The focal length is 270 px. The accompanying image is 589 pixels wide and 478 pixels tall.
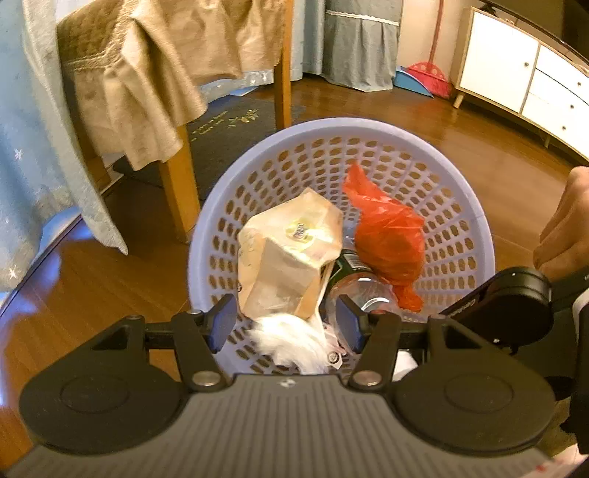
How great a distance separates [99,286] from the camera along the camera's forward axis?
39.2 cm

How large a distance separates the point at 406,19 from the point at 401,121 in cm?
82.8

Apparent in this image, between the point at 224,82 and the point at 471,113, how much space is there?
4.022ft

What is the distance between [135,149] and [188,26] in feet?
0.54

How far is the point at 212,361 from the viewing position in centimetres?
6.8

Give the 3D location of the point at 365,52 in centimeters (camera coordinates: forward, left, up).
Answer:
(101.1, -35.1, 82.4)

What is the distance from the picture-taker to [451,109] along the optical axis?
109.5 cm

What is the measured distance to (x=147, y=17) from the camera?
167mm

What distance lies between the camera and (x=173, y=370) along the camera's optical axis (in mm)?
314

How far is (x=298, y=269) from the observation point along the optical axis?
0.701 feet

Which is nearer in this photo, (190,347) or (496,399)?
(496,399)

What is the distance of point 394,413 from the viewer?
4.8 centimetres

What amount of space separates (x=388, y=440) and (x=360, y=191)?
19.5 centimetres

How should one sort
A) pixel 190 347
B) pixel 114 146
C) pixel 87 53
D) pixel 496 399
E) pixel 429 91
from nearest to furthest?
pixel 496 399, pixel 190 347, pixel 87 53, pixel 114 146, pixel 429 91

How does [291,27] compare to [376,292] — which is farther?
[291,27]

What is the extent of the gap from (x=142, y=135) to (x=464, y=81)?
1.43 meters

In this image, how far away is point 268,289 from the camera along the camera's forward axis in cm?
23.0

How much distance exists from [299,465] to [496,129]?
1520 mm

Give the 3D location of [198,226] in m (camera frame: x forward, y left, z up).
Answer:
(0.213, 0.071, 0.006)

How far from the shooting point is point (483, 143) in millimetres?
847

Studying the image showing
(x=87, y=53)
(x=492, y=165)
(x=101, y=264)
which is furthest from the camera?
(x=492, y=165)

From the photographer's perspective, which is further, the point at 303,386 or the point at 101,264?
the point at 101,264

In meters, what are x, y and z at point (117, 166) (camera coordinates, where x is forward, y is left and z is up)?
(0.627, 0.461, 0.184)
